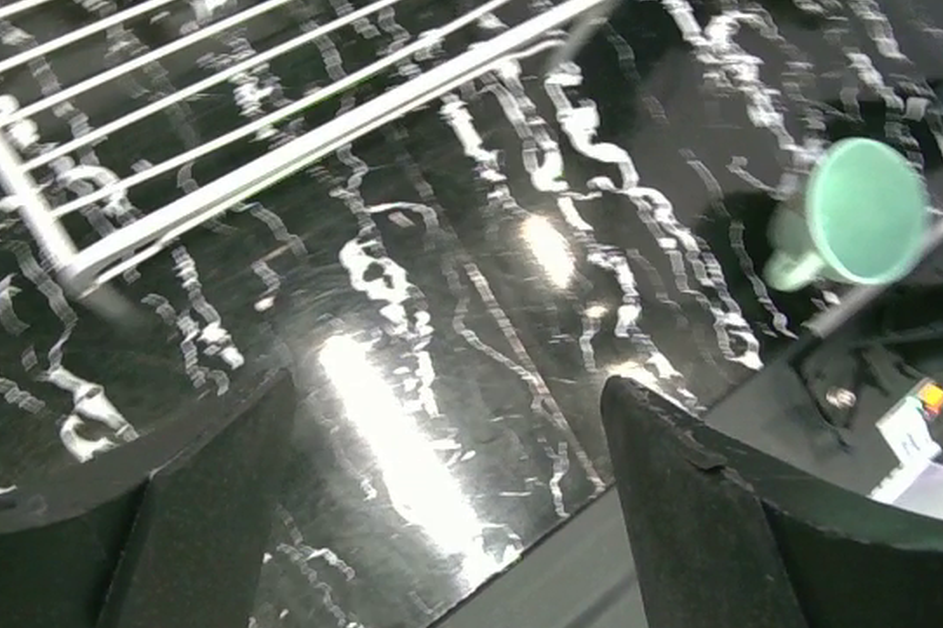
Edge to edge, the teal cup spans 0.094 m.
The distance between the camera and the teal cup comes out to 0.456 m.
